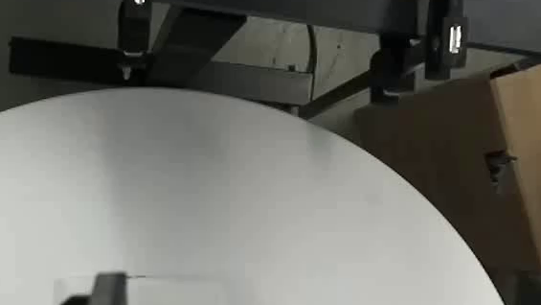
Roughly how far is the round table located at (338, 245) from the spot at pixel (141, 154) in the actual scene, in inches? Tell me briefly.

It's about 9.2 inches.

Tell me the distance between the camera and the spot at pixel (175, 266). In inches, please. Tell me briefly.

I'd say 28.9 inches.

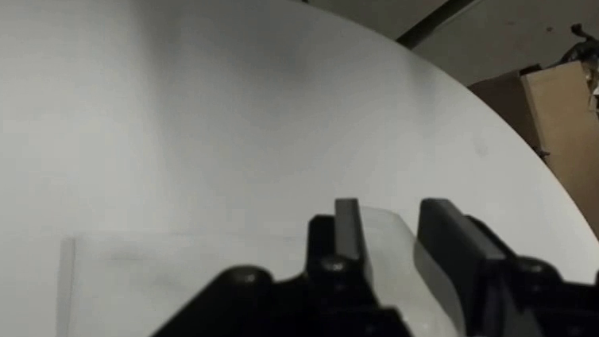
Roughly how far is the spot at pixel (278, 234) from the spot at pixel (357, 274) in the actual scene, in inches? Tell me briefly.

It's about 12.7 inches.

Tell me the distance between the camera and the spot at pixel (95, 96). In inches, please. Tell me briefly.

I'd say 16.4 inches.

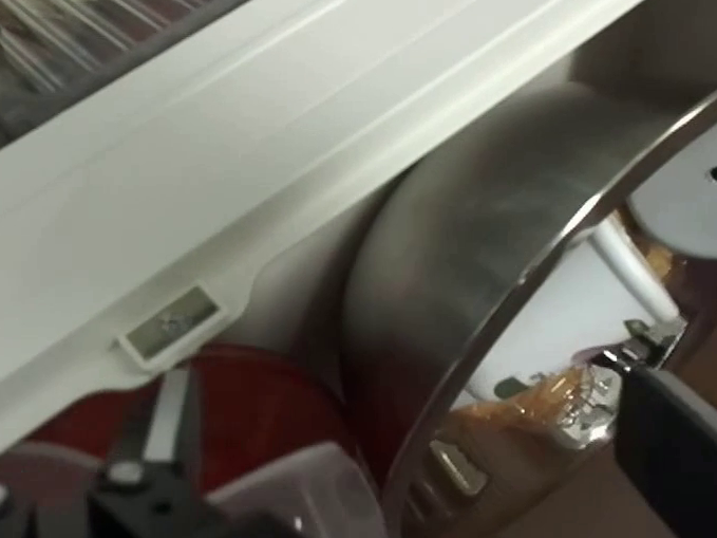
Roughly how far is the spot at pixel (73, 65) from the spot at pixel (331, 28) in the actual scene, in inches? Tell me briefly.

It's about 2.9 inches.

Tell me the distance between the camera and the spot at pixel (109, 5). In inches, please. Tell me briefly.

I'd say 9.1 inches.

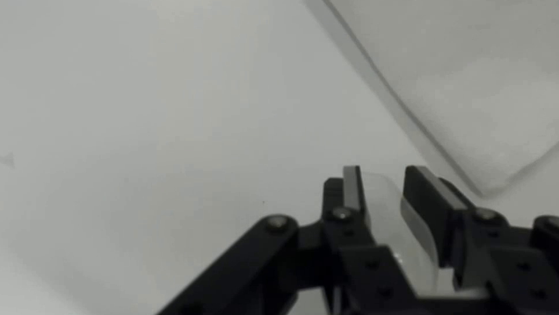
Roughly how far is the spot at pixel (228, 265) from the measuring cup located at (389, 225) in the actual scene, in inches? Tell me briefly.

It's about 5.2 inches.

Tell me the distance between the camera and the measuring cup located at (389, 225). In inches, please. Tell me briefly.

I'd say 8.6 inches.

